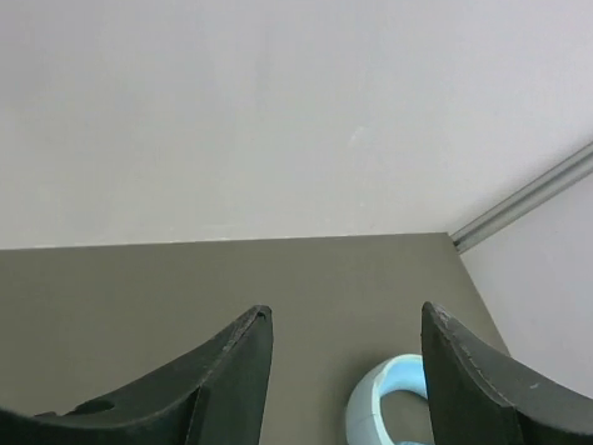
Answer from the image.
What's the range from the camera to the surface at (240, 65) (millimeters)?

286 mm

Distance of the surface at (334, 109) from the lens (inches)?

14.0 in

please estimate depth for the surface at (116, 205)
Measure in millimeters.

364 mm

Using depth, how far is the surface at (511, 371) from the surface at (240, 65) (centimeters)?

24.2 cm

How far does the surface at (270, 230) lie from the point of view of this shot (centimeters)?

50.1 cm

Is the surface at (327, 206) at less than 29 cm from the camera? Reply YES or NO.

NO

